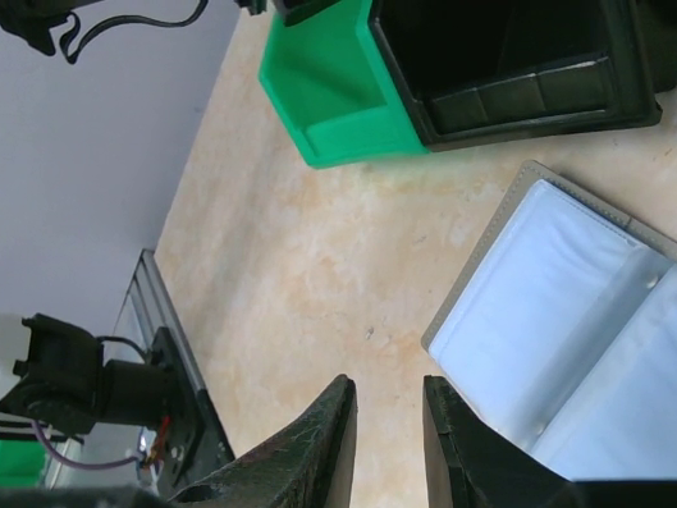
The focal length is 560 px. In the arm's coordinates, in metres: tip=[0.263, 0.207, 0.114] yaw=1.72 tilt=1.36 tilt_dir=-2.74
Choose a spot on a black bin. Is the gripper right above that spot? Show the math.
Black bin: pixel (483, 56)
Going straight down, the gripper lands at: (578, 427)
Offset right in the picture ≈ -0.024 m
Offset up in the picture ≈ 0.193 m
Picture right, in the arm's axes = (cos(yaw), sin(yaw)) = (cos(1.72), sin(1.72)) = (-0.149, 0.989)
Picture up, in the arm's axes = (-sin(yaw), cos(yaw)) = (-0.989, -0.149)
Move = offset right · picture right + offset up · picture up = -0.024 · (-0.149, 0.989) + 0.193 · (-0.989, -0.149) = (-0.187, -0.052) m
Target = tip + move = (0.263, 0.207) + (-0.187, -0.052) = (0.076, 0.155) m
Length of the move = √((-0.187)² + (-0.052)²) = 0.194 m
Lined up (within 0.02 m)? 0.194 ≥ 0.02, so no
